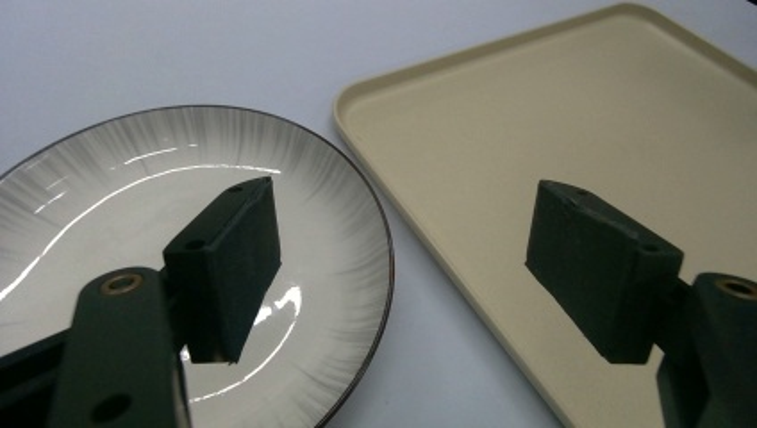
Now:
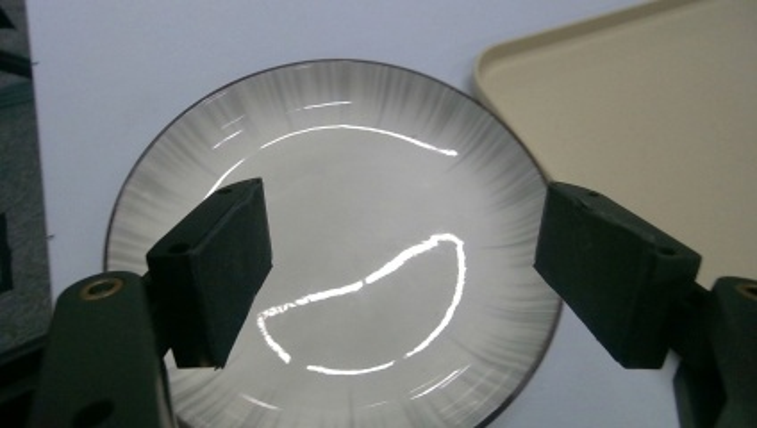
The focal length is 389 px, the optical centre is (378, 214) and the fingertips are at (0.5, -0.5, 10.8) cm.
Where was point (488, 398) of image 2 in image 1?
[308, 418]
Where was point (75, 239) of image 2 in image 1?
out of view
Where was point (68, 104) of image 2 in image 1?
out of view
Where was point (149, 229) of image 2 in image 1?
out of view
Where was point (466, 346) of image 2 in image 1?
[300, 367]
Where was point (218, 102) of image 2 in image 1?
[60, 153]
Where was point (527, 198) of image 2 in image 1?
[367, 225]
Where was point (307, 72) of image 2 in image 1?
[159, 117]
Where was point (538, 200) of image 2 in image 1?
[381, 224]
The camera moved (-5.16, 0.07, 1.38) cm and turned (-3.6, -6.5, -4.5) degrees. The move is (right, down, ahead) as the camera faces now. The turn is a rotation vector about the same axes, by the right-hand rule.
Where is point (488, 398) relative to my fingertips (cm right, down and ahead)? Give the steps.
Match in image 1: (308, 418)
Lens distortion: small
Without the rotation = (308, 418) rotated by (3.6, 6.5, 4.5) degrees = (340, 381)
Disparity in x = 340 - 488 = -148 px
Pixels from centre = 340 - 378 = -38 px
Depth = (focal length * move right - pixels from centre * move ahead) / disparity = (389 * (-5.16) - (-38) * 1.38) / (-148) = (-2007.24 - (-52.44)) / (-148) = -1954.8 / (-148) = 13.2 cm
Right of the camera = (x - centre x) * depth / focal length = (488 - 378) * 13.2 / 389 = 3.7 cm
Down from the camera = (y - centre y) * depth / focal length = (398 - 214) * 13.2 / 389 = 6.2 cm
From the fingertips = (right, down, depth) - fingertips = (3.7, 6.2, 13.2) - (0.5, -0.5, 10.8) = (3.2, 6.7, 2.4) cm
Would closing now pinch that exact spot? no
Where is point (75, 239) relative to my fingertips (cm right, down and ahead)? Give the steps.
Match in image 1: out of view, so can't triangulate
Depth by eye: about 17.6 cm
Right of the camera: about -13.9 cm
Down from the camera: about 1.2 cm
From the fingertips = (right, down, depth) - fingertips = (-13.9, 1.2, 17.6) - (0.5, -0.5, 10.8) = (-14.4, 1.7, 6.8) cm
Would closing now pinch that exact spot? no
